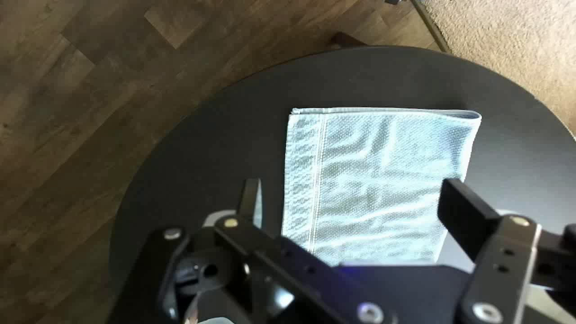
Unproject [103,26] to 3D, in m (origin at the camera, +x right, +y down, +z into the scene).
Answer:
(-0.607, -0.441, 1.073)

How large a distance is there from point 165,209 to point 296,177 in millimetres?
255

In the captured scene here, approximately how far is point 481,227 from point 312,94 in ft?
1.419

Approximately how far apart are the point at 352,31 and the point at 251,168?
74.6 centimetres

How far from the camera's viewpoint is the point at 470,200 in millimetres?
134

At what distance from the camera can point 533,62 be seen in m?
1.266

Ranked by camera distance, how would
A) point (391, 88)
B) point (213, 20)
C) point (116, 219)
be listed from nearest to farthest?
point (391, 88) → point (116, 219) → point (213, 20)

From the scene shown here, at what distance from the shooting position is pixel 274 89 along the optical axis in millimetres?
531

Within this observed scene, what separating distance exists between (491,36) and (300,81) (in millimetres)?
1050

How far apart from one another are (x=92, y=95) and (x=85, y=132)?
151 millimetres

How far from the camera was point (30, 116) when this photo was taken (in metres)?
1.191

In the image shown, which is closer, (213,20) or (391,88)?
(391,88)

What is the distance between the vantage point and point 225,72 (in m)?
1.149

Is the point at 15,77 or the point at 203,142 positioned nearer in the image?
the point at 203,142

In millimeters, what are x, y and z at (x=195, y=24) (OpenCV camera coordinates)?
(-307, -451, 1077)

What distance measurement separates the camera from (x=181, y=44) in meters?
1.102

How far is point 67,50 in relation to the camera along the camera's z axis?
43.33 inches

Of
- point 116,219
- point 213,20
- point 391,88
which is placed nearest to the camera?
point 391,88

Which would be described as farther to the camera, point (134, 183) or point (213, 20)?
point (213, 20)

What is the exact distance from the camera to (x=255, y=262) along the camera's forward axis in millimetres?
93

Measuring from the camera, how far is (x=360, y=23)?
1.106m

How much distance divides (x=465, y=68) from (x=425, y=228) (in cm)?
30.8

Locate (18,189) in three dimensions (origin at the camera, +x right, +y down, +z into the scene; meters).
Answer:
(-1.076, 0.106, 1.311)
